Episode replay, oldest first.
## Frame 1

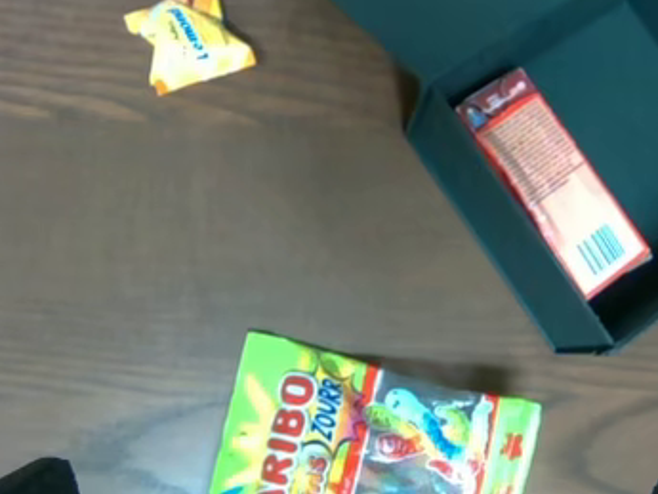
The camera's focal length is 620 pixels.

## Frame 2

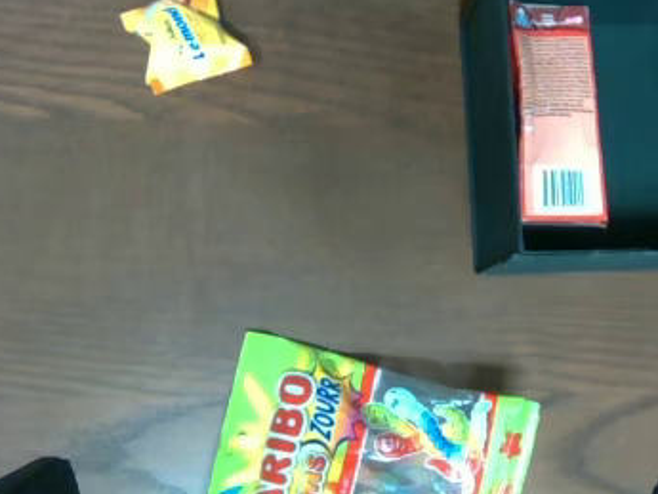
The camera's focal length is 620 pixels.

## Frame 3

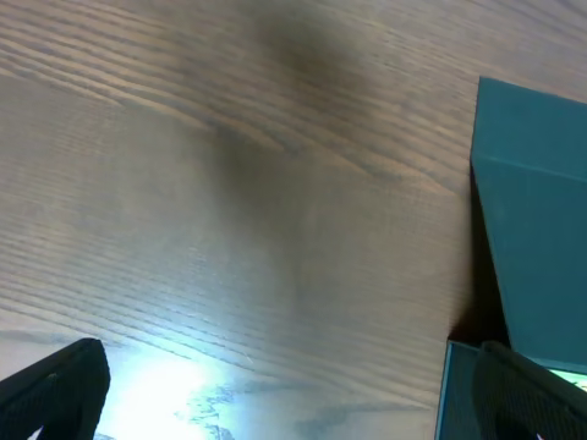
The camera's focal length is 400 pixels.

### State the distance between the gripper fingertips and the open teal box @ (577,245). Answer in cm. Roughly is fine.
About 34 cm

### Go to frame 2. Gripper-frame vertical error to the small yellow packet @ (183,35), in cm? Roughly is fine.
Up 4 cm

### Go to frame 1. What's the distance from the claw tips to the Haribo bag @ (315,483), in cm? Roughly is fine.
About 28 cm

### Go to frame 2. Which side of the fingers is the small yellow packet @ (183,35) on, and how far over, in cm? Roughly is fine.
Left 11 cm

